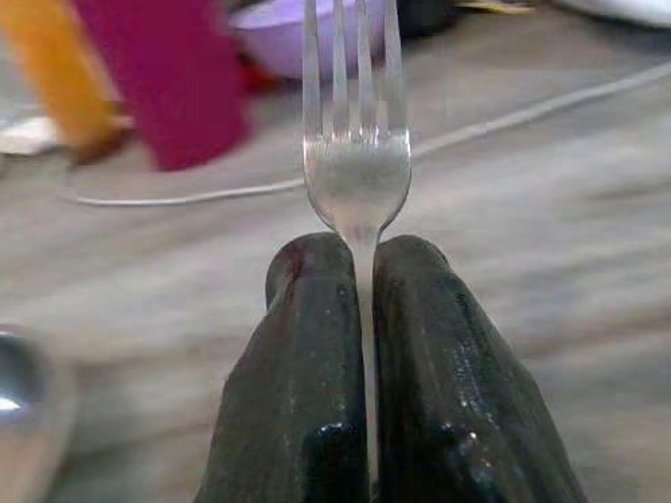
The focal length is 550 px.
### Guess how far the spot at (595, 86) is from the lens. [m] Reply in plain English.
Measured from the camera, the spot at (595, 86) is 0.308 m away.

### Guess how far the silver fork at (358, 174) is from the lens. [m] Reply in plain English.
Measured from the camera, the silver fork at (358, 174) is 0.115 m away.

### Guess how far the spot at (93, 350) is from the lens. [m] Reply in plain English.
Measured from the camera, the spot at (93, 350) is 0.229 m away.

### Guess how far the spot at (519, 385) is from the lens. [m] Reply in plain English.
Measured from the camera, the spot at (519, 385) is 0.064 m away.

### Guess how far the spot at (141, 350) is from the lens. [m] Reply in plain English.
Measured from the camera, the spot at (141, 350) is 0.220 m away.

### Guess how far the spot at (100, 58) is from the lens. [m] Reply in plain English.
Measured from the camera, the spot at (100, 58) is 0.337 m away.

